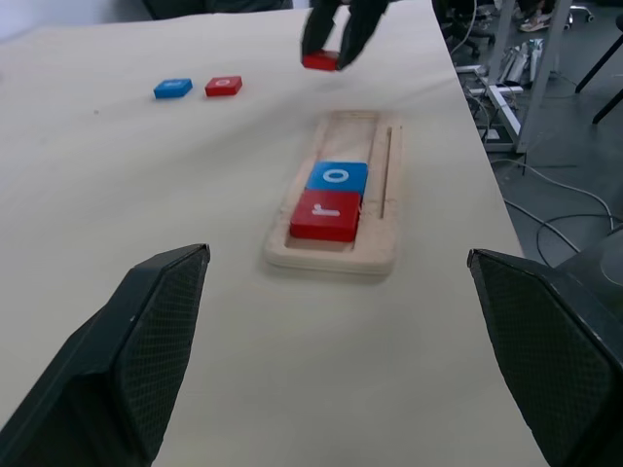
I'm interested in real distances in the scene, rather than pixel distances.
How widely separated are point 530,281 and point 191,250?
75 mm

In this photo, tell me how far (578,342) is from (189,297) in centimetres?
7.6

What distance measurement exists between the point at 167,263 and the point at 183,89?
0.351 metres

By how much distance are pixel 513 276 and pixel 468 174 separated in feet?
0.524

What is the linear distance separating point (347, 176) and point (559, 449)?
0.550 feet

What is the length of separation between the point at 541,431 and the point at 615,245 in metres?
0.378

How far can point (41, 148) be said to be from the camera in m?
0.322

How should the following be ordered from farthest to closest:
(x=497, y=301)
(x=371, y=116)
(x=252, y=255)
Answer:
(x=371, y=116) → (x=252, y=255) → (x=497, y=301)

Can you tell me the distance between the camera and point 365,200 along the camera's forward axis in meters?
0.204

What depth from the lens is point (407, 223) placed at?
19.8 centimetres

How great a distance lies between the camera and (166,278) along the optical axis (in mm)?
74

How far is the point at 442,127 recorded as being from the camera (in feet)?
0.899

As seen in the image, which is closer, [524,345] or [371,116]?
[524,345]

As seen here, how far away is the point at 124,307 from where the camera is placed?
0.065 metres

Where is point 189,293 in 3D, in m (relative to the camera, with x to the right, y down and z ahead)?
(-0.028, 0.013, 0.087)

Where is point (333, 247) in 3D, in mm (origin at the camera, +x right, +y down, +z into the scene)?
(11, 5, 183)

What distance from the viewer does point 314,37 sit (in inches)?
13.30

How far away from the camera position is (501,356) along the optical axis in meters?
0.086

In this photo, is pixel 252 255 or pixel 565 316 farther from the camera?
pixel 252 255

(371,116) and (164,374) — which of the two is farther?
(371,116)

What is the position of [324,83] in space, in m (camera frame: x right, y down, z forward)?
(0.013, -0.149, 0.367)

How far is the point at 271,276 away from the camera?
0.179 meters

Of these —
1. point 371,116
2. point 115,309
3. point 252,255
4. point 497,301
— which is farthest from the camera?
point 371,116
